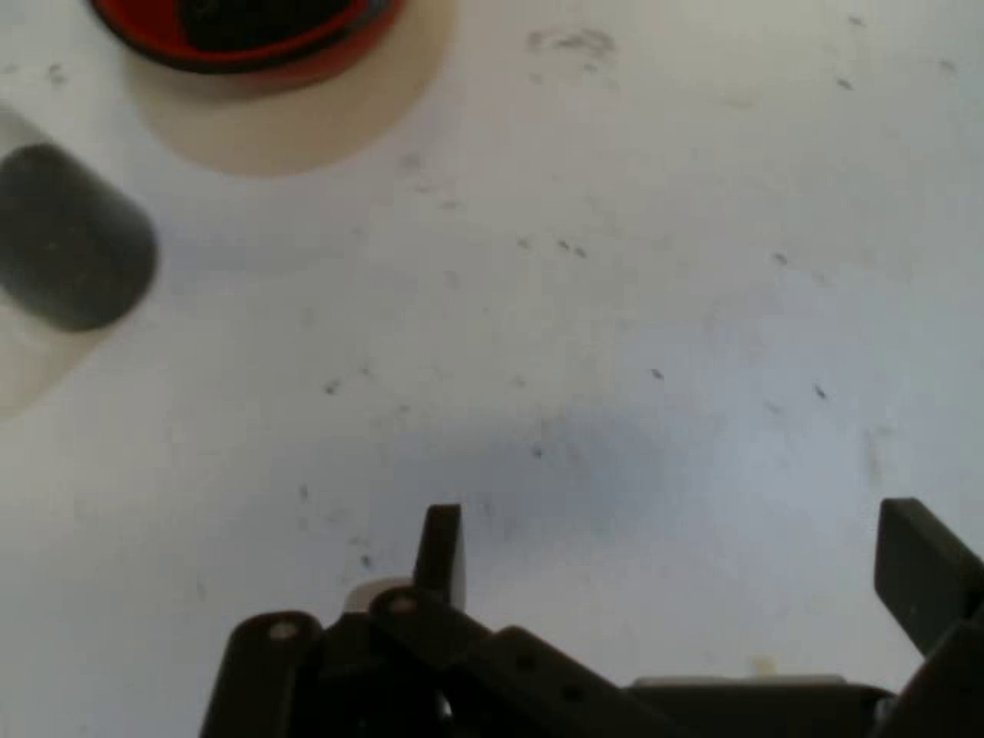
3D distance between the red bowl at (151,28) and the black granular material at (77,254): 4 inches
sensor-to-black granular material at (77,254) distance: 14 inches
